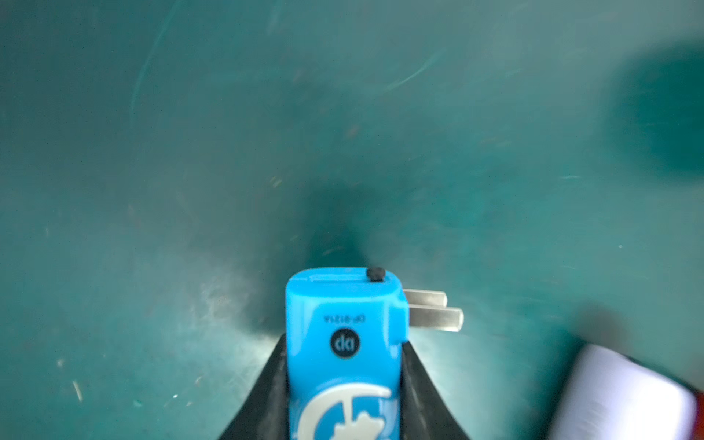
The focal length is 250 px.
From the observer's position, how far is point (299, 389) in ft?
0.23

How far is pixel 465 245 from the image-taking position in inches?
5.01

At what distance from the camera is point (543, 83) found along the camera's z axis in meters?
0.12

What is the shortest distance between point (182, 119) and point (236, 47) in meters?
0.04

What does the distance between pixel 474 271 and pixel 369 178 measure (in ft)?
0.24

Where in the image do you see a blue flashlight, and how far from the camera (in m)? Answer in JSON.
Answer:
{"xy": [343, 365], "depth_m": 0.069}

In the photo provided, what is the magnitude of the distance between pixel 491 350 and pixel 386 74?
14.5 centimetres

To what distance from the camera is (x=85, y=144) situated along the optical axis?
10.4 centimetres

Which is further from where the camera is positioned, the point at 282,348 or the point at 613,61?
the point at 613,61

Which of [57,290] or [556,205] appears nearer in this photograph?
[57,290]

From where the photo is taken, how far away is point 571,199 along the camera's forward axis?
0.434 ft

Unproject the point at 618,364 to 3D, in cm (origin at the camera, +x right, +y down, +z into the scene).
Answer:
(13.2, 7.0, 12.0)

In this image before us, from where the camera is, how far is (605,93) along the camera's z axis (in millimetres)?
130

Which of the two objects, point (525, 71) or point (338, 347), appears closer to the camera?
point (338, 347)

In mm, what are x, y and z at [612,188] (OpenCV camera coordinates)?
(145, -12, 135)

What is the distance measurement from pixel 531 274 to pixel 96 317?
8.37 inches

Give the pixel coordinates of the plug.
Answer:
[433, 312]

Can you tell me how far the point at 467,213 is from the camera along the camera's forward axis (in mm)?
126

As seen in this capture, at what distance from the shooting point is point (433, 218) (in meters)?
0.12
